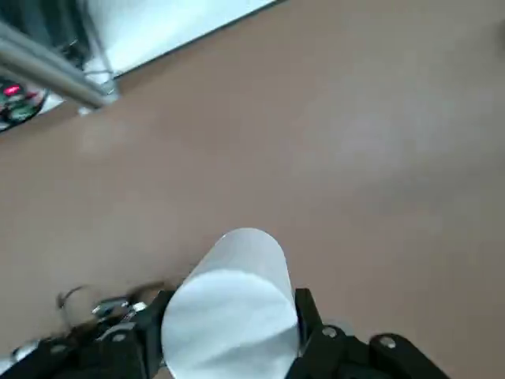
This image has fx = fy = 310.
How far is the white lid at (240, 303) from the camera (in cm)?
12.2
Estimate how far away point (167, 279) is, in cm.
52.8
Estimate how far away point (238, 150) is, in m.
0.517
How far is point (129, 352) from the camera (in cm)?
9.5
